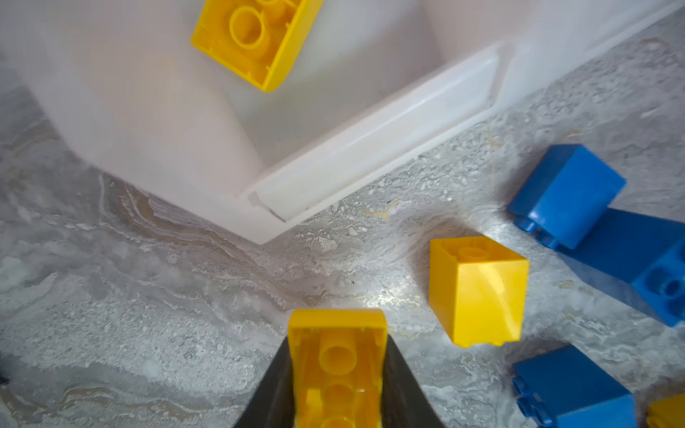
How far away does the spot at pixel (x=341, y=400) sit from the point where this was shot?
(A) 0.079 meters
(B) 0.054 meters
(A) 0.079 meters

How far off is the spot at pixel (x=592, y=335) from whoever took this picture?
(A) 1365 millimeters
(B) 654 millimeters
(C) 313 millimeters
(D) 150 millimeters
(D) 150 millimeters

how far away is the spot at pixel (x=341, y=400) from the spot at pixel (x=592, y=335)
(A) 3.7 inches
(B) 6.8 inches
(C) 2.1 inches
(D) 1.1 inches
(B) 6.8 inches

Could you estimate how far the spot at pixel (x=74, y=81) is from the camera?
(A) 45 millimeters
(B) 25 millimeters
(A) 45 millimeters

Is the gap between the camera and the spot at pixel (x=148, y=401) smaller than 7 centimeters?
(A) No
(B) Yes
(A) No

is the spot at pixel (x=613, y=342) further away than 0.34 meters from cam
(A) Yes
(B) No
(B) No

